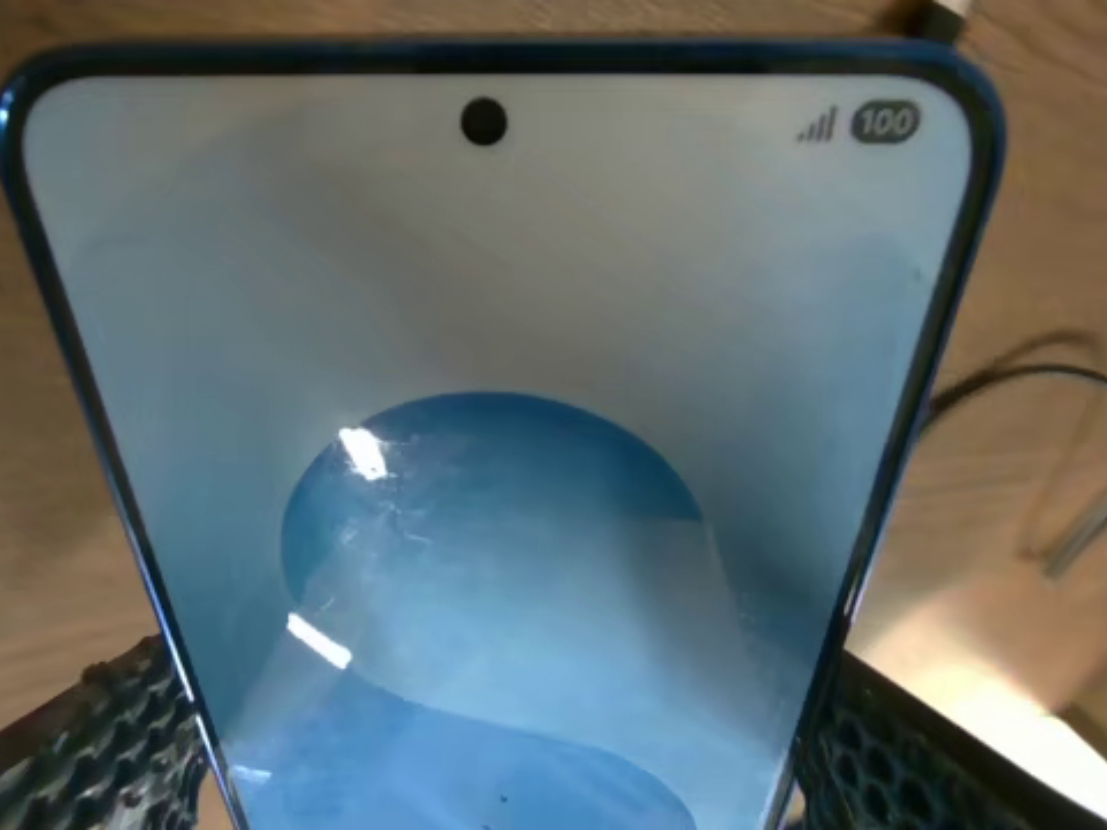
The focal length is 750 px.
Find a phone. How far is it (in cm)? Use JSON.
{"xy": [501, 298], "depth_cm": 6.2}
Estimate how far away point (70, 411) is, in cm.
12.5
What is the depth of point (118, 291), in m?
0.062
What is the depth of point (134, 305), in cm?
6.3
